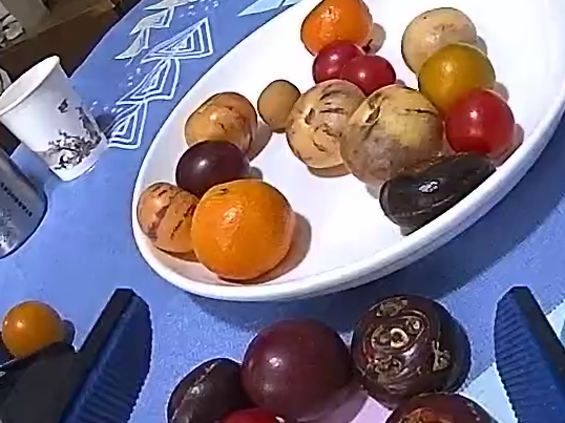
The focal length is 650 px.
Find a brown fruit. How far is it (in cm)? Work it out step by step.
Position in the image: (323, 107)
Endpoints: (307, 166), (336, 78)
Size in the image = sqrt((336 - 307)^2 + (166 - 78)^2) = 93 px
Real size ≈ 4.5 cm
Distance from the camera = focal length * real size / size in the image = 650 * 4.5 / 93 = 31.5 cm
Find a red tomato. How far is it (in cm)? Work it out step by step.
Position in the image: (481, 122)
Endpoints: (446, 118), (514, 125)
Size in the image = sqrt((514 - 446)^2 + (125 - 118)^2) = 68 px
Real size ≈ 2.9 cm
Distance from the camera = focal length * real size / size in the image = 650 * 2.9 / 68 = 27.7 cm
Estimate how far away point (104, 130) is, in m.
0.544
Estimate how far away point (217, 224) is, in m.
0.277
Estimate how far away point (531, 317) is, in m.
0.100
